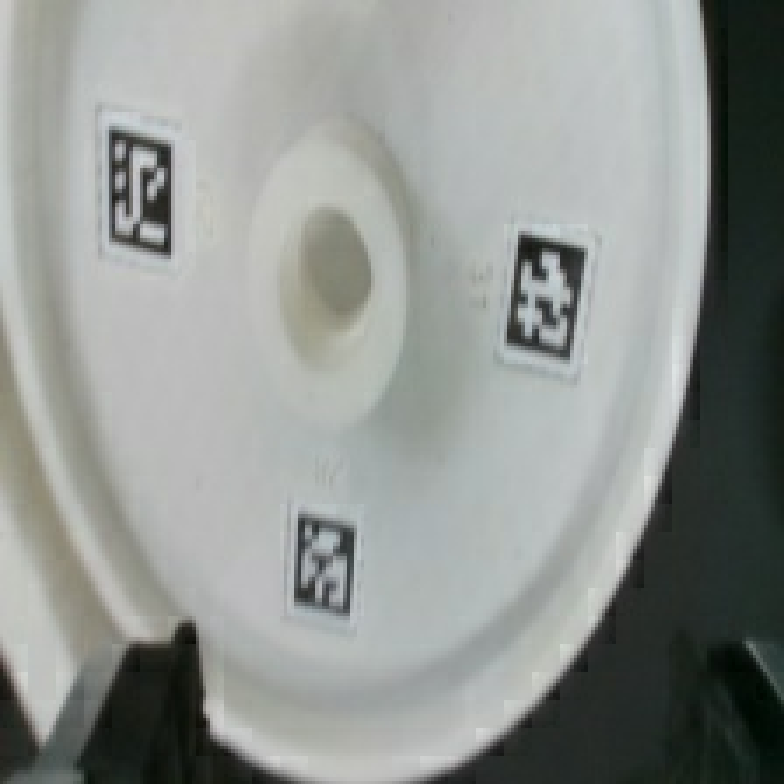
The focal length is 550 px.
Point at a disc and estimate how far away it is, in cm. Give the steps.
Position in the image: (348, 341)
Opposite edges: (22, 392), (680, 392)
Apparent span = 680 − 22 = 658 px
Real span ≈ 20.4 cm
Depth = focal length × real span / apparent span = 550 × 20.4 / 658 = 17.1 cm
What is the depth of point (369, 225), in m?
0.155
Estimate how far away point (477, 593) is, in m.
0.191
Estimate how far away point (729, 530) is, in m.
0.186
